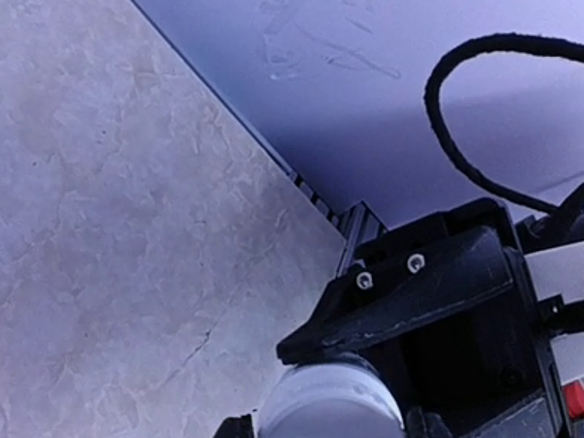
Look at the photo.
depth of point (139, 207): 41 centimeters
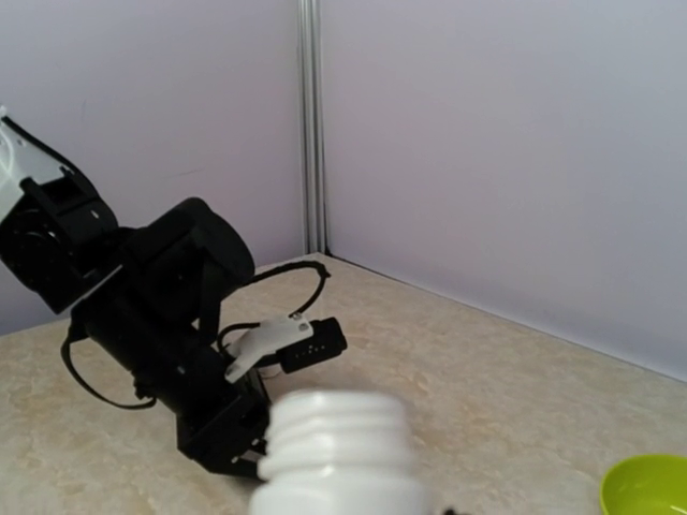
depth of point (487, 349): 65 centimeters
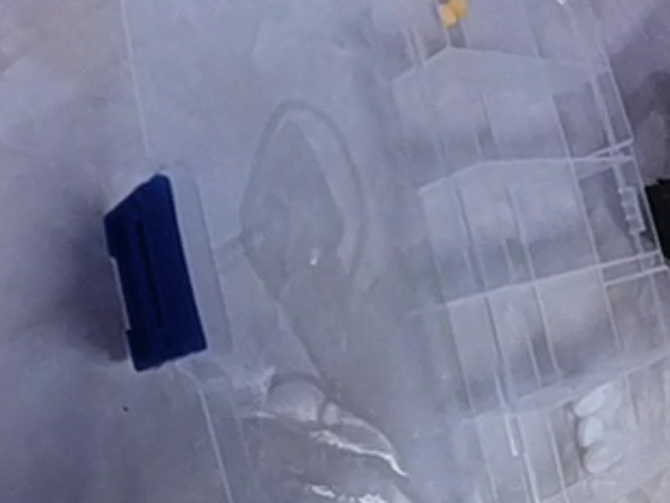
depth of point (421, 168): 17 centimeters
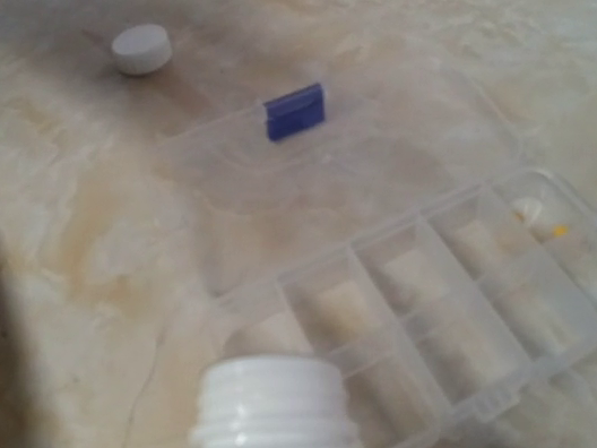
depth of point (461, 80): 25 centimeters
